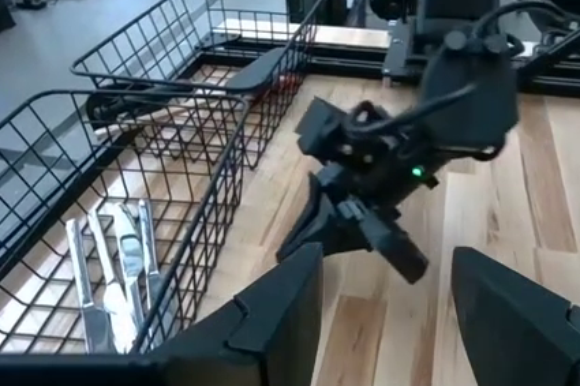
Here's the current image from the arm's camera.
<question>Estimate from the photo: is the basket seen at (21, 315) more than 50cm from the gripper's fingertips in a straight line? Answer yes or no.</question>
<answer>no</answer>
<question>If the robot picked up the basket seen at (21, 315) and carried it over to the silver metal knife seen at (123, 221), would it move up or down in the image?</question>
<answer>up</answer>
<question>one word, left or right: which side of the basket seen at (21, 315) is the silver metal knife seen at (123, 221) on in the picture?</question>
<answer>right</answer>
